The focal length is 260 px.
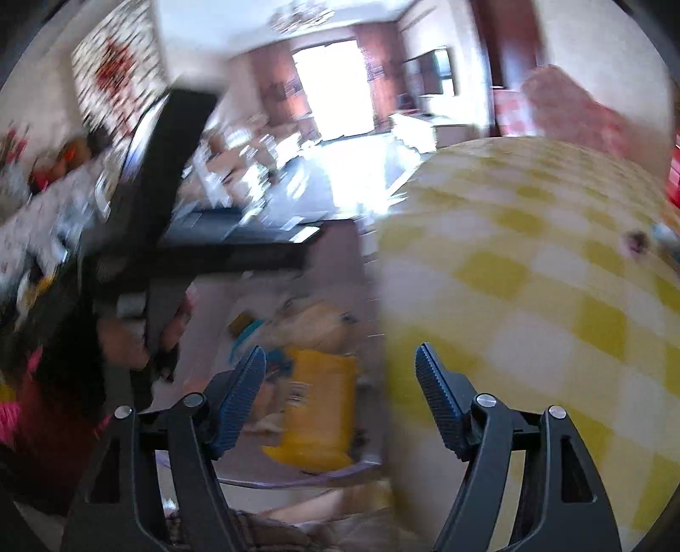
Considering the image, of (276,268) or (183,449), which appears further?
(276,268)

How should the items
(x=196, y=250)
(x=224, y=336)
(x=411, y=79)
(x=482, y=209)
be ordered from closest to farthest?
(x=196, y=250) → (x=482, y=209) → (x=224, y=336) → (x=411, y=79)

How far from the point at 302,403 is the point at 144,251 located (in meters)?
0.168

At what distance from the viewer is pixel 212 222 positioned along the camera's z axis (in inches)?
5.05

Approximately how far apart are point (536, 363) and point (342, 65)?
5244 millimetres

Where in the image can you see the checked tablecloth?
(531, 263)

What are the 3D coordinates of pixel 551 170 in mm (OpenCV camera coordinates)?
(419, -222, 360)

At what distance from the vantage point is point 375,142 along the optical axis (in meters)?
4.062

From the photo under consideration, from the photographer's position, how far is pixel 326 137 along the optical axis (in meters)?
4.531

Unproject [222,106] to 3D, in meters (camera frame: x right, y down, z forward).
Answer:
(-1.963, -2.879, 3.259)

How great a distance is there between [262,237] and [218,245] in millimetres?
23

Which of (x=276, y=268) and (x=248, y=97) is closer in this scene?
(x=276, y=268)

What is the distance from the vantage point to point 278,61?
3406 mm

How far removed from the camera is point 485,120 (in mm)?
2071

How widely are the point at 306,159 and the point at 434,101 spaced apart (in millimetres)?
2325

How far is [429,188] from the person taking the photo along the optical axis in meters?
0.349

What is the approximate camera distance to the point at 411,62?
3122 mm

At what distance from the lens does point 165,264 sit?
10.8 cm
